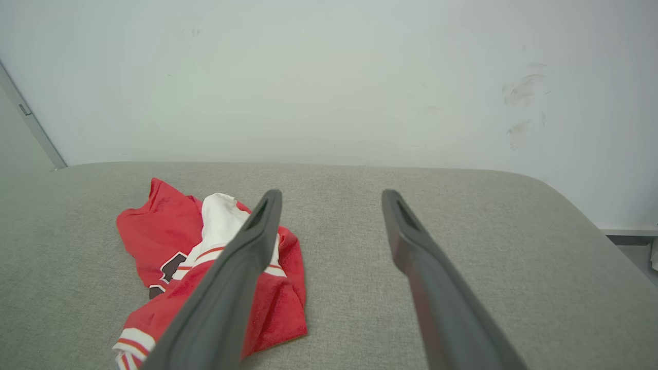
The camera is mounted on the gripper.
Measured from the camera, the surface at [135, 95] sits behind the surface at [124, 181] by 19.4 cm.
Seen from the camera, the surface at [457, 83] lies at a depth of 55.9 cm.
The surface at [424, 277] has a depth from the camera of 6.9 cm.
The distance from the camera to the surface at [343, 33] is 53.8 cm.
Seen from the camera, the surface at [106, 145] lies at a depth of 78.5 cm.
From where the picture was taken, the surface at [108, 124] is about 74.0 cm away.
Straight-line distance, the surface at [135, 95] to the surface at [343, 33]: 58.9 cm.
